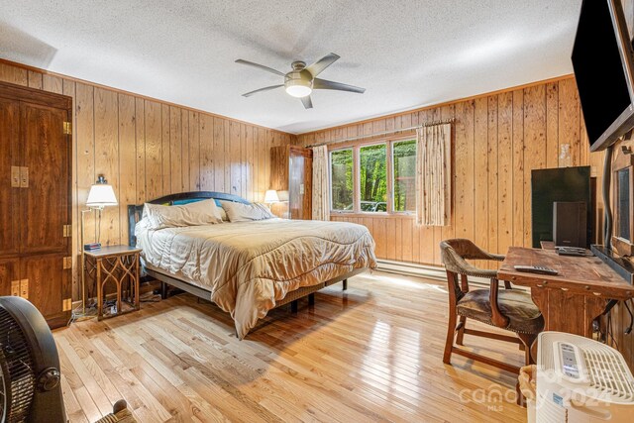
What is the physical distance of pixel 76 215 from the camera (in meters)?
3.34

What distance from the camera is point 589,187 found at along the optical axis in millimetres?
2928

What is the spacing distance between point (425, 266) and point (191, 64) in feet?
13.6

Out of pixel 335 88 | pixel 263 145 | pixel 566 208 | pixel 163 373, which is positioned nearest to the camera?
pixel 163 373

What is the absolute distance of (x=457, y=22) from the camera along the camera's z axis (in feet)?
7.65

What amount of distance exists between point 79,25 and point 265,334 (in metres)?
2.99

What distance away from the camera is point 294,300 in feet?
9.78

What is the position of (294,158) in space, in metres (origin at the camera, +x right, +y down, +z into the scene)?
(-0.43, -1.04, 5.66)

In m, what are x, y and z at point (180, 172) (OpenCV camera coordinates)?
(-2.02, -0.57, 4.32)

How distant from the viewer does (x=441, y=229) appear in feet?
14.6

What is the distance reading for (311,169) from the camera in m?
6.00

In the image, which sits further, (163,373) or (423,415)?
(163,373)

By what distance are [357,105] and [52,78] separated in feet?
12.2

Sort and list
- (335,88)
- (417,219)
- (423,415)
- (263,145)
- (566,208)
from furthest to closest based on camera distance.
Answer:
1. (263,145)
2. (417,219)
3. (335,88)
4. (566,208)
5. (423,415)

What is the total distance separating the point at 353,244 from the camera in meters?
3.46

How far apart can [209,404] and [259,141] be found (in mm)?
4603

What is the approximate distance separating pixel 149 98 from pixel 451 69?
383 centimetres

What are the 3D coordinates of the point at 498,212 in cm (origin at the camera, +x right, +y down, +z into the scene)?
(246, 1, 394)

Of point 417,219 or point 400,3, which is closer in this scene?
point 400,3

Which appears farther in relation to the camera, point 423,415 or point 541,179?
point 541,179

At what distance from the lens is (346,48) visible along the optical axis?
8.96 ft

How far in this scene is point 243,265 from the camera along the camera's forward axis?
2.34m

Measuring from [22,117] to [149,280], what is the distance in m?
2.21
